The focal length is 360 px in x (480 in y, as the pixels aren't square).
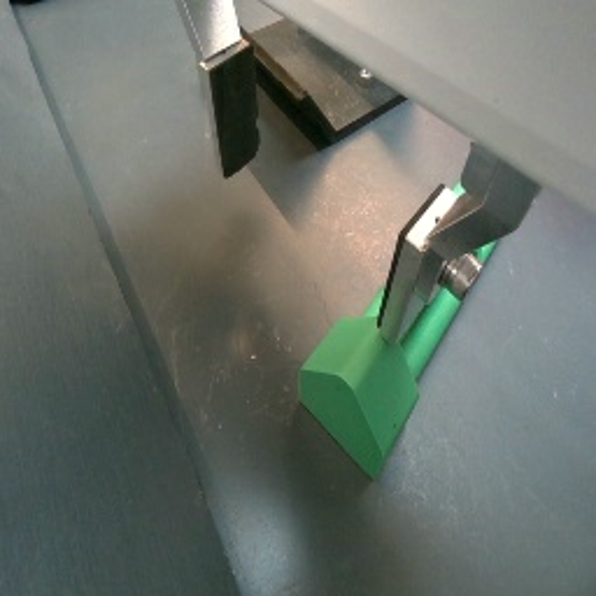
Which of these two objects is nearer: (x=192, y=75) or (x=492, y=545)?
(x=492, y=545)

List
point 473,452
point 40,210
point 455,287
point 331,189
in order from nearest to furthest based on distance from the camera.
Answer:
1. point 455,287
2. point 473,452
3. point 40,210
4. point 331,189

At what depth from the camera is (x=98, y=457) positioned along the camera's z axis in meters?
0.116

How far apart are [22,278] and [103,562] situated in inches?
3.61

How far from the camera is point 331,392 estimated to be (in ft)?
0.433

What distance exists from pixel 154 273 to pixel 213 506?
97 mm

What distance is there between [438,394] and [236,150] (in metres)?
0.124

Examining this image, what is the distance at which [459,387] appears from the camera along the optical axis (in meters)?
0.161

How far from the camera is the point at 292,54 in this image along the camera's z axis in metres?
0.277

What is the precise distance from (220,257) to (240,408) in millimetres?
67

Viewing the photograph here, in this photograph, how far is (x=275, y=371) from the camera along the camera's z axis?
16.5 centimetres

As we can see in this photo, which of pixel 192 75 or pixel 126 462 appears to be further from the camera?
pixel 192 75

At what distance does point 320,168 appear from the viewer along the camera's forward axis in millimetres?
228

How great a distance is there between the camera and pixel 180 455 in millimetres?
136

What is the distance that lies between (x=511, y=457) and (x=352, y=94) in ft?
0.636

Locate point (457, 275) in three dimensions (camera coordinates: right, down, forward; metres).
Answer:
(0.052, -0.005, 0.114)

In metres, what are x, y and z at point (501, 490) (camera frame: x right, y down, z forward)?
(0.082, 0.056, 0.141)

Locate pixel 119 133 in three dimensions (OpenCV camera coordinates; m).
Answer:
(-0.118, -0.085, 0.248)

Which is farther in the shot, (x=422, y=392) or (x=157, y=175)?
(x=157, y=175)

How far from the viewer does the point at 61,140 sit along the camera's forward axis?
226mm

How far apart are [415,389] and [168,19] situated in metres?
0.323

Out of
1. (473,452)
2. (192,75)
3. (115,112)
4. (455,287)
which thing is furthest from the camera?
(192,75)

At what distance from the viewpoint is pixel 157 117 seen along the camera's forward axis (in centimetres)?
25.6
